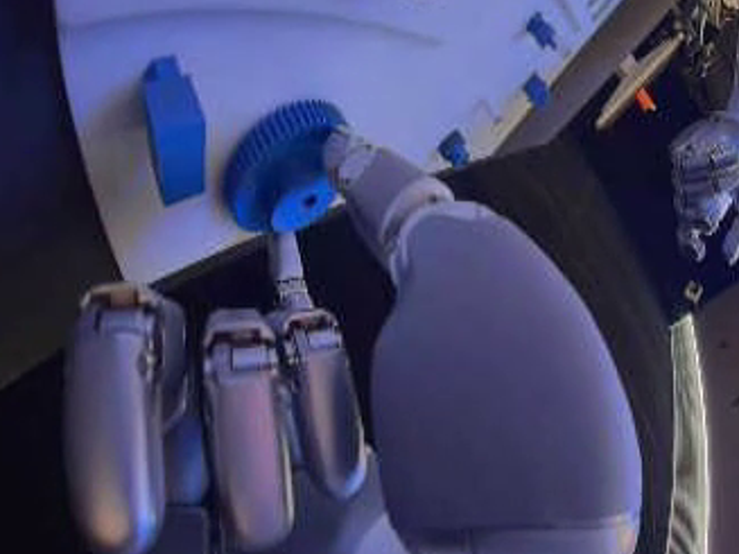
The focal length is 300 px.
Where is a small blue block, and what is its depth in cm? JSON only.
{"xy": [175, 130], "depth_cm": 5.4}
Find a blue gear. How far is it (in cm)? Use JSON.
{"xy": [281, 166], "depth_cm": 11.1}
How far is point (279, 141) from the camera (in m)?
0.101
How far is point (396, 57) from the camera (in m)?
0.119
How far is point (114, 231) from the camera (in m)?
0.087
